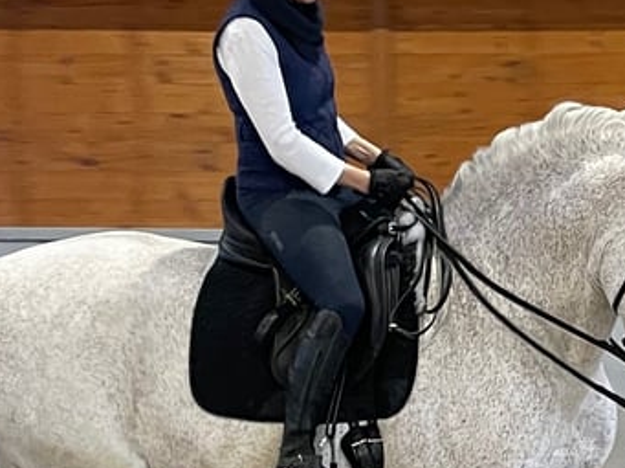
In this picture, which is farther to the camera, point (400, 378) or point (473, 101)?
point (473, 101)

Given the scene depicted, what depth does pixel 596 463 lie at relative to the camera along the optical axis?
127 inches

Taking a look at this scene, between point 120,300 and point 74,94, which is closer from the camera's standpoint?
point 120,300

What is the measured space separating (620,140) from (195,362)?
117 centimetres

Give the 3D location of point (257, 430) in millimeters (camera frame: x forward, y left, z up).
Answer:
(3225, 136, -482)

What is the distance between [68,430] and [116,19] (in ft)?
11.6

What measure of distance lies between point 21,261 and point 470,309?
1274 millimetres

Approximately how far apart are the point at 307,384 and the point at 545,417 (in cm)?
57

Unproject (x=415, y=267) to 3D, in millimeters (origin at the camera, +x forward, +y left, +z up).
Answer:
(3258, -253, -82)

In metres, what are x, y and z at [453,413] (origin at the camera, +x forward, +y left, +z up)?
(3.12, -0.34, -0.43)

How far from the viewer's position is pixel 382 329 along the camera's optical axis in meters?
3.15

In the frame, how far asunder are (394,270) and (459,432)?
42cm

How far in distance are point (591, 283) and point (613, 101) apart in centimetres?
337

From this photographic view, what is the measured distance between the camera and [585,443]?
317 cm

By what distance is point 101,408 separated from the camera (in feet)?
11.2

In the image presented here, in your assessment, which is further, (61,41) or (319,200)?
(61,41)

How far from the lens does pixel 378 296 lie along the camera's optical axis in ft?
10.4

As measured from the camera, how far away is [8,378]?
349 centimetres

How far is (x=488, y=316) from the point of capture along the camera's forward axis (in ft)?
10.5

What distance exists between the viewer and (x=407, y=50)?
642 centimetres

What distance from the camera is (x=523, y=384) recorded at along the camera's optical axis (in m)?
3.13
